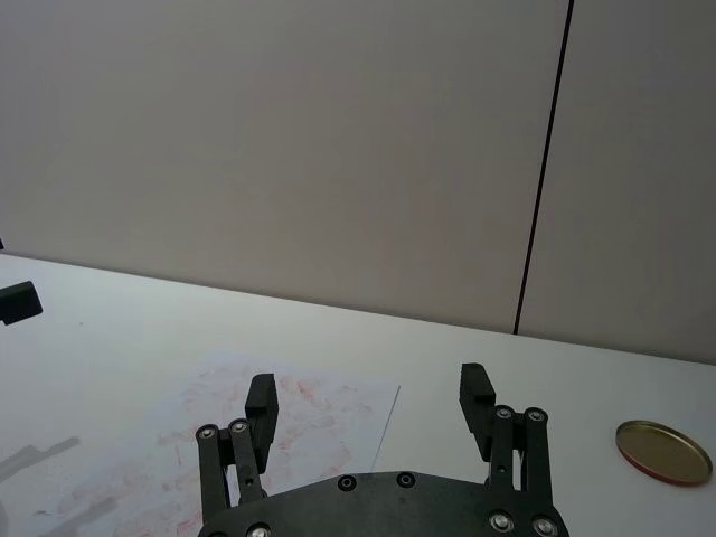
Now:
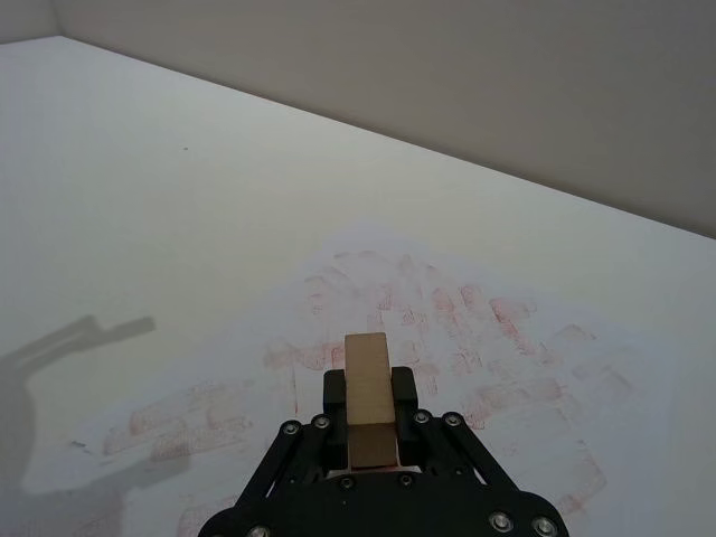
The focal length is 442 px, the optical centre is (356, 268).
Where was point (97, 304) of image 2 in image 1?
[34, 437]
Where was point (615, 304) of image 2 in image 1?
[371, 369]
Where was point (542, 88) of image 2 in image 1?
[318, 251]
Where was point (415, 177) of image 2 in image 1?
[252, 316]
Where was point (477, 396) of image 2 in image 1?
[286, 433]
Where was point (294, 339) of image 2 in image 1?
[175, 428]
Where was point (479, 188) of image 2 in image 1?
[294, 316]
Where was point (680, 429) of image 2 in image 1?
[395, 424]
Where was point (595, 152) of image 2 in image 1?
[358, 283]
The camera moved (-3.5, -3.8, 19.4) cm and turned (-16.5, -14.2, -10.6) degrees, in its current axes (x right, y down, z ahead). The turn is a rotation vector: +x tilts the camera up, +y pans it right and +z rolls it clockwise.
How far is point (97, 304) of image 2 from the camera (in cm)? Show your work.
Match in image 1: (34, 437)
Lens distortion: small
With the camera's turn undone = (34, 437) rotated by (16.5, 14.2, 10.6) degrees = (178, 248)
Shift in x = 178 − 97 = 81 px
Pixels from centre = 178 − 356 = -178 px
Depth = (focal length × move right − pixels from centre × move ahead) ÷ shift = (442 × (-3.5) − (-178) × 19.4) ÷ 81 = (-1547 − (-3453.2)) ÷ 81 = 1906.2 ÷ 81 = 23.5 cm
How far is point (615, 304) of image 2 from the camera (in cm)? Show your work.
Match in image 1: (371, 369)
Lens distortion: small
With the camera's turn undone = (371, 369) rotated by (16.5, 14.2, 10.6) degrees = (475, 253)
Shift in x = 475 − 615 = -140 px
Pixels from centre = 475 − 356 = 119 px
Depth = (focal length × move right − pixels from centre × move ahead) ÷ shift = (442 × (-3.5) − 119 × 19.4) ÷ (-140) = (-1547 − 2308.6) ÷ (-140) = -3855.6 ÷ (-140) = 27.5 cm
